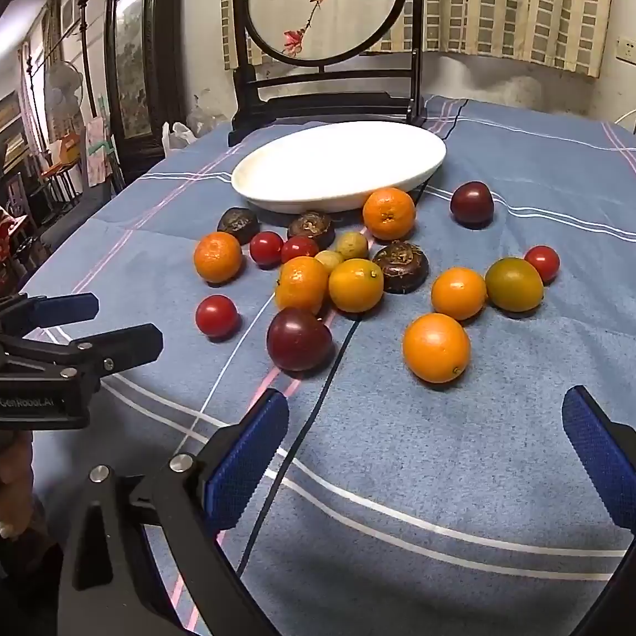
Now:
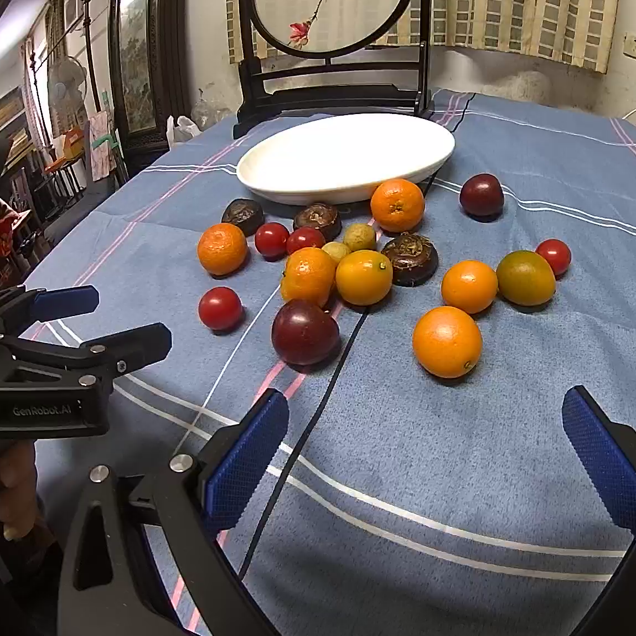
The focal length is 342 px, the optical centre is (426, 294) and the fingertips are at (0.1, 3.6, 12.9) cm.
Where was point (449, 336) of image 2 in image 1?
[438, 342]
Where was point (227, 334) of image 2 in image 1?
[223, 341]
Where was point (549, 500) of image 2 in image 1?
[537, 501]
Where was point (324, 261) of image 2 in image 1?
[316, 270]
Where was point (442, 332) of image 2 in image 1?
[431, 339]
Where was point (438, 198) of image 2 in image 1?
[429, 206]
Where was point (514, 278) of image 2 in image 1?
[503, 285]
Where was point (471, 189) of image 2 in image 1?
[461, 197]
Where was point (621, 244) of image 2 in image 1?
[611, 249]
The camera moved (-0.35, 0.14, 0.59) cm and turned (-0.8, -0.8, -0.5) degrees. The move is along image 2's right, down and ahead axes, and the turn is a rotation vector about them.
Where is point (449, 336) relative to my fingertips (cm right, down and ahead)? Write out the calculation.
Same point in image 1: (438, 342)
Lens distortion: small
Without the rotation = (438, 342) rotated by (0.8, 0.8, 0.5) degrees = (442, 337)
Parallax in x = 442 - 449 = -7 px, too small to triangulate
Depth by eye ≈ 17.4 cm
Right of the camera = (x - centre x) · depth / focal length = (449 - 426) · 17.4 / 342 = 1.2 cm
Down from the camera = (y - centre y) · depth / focal length = (336 - 294) · 17.4 / 342 = 2.1 cm
From the fingertips = (right, down, depth) - fingertips = (1.2, 2.1, 17.4) - (0.1, 3.6, 12.9) = (1.1, -1.5, 4.5) cm
Between the fingers? no
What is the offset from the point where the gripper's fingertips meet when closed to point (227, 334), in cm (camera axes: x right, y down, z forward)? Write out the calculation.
Same point in image 1: (223, 341)
Lens distortion: too large to triangulate
Depth by eye ≈ 20.3 cm
Right of the camera ≈ -13.5 cm
Down from the camera ≈ 2.8 cm
From the fingertips = (right, down, depth) - fingertips = (-13.5, 2.8, 20.3) - (0.1, 3.6, 12.9) = (-13.6, -0.8, 7.4) cm
Between the fingers? no
